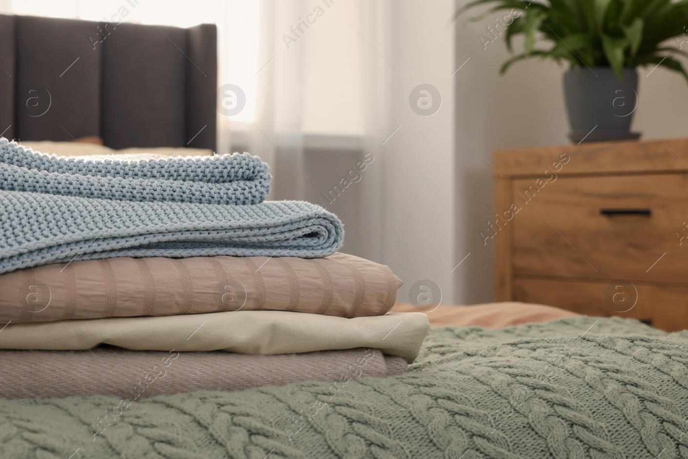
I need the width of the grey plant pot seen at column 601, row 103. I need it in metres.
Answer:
0.15 m.
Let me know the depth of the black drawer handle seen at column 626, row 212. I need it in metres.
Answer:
1.76 m.
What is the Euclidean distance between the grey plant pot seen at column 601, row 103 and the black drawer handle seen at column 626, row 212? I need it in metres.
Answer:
0.25 m.
